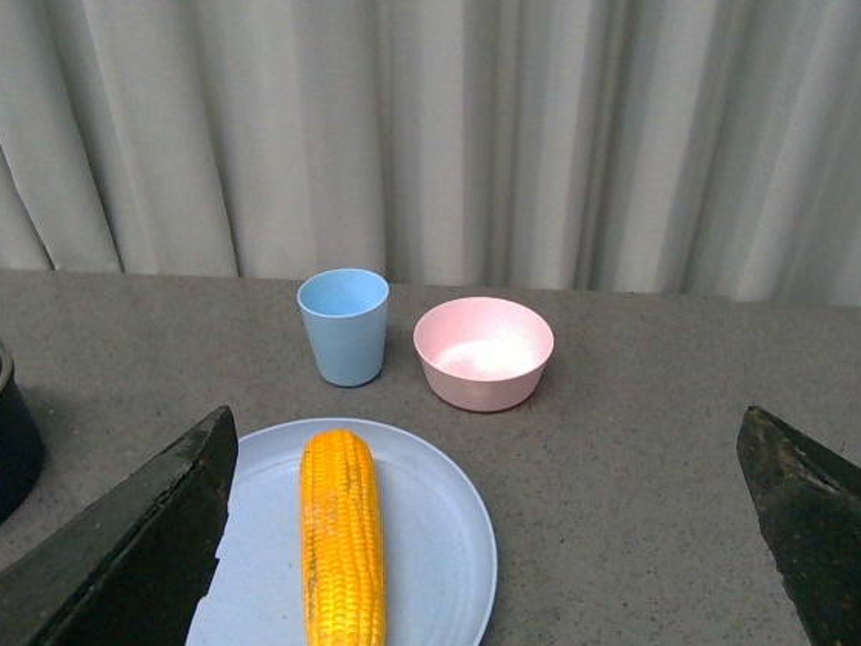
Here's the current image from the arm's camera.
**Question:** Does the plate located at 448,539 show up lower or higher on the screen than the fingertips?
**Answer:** lower

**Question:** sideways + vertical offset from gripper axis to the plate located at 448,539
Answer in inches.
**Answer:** right: 0.2 / down: 10.5

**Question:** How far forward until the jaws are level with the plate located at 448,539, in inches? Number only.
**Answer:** 7.1

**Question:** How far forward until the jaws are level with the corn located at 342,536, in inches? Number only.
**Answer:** 5.9

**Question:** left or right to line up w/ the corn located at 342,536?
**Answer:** left

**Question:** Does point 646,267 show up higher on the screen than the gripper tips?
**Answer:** yes

